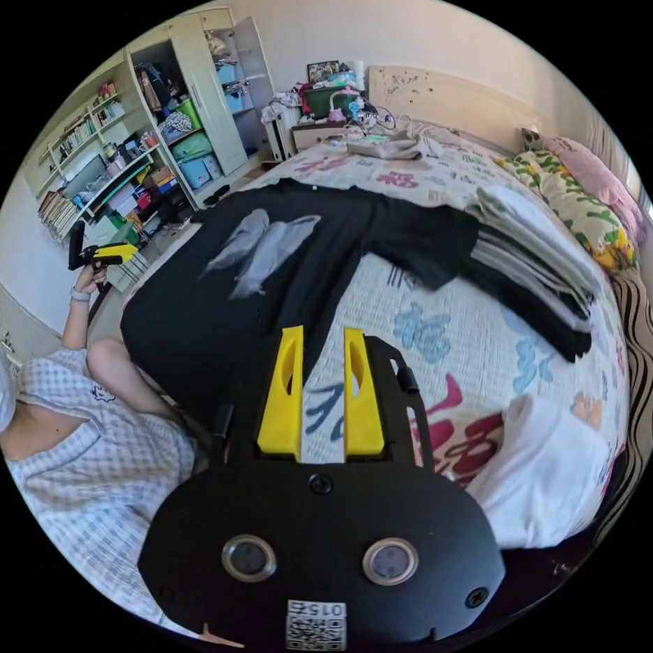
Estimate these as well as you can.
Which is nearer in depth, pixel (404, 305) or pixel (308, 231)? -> pixel (404, 305)
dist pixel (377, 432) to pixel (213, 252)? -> 49.3 centimeters
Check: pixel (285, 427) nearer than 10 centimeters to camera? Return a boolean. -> true
